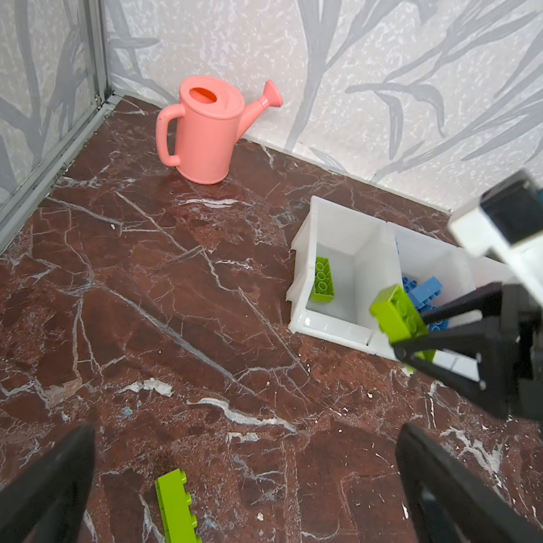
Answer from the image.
Operator: Dragging both straight at the camera, does the lime green lego at (x=392, y=310) reach it after the studs-up green brick at (x=323, y=285)?
1: yes 2: no
Robot: 2
Operator: Moving the lime green lego at (x=392, y=310) the greatest distance sideways to touch a side border, which border, right or left, would it touch?
1: right 2: left
Robot: 2
Operator: Scanning the gripper left-to-right across the camera view, does it line up with the studs-up green brick at (x=323, y=285) before or after crossing where it is now?
1: after 2: before
Robot: 1
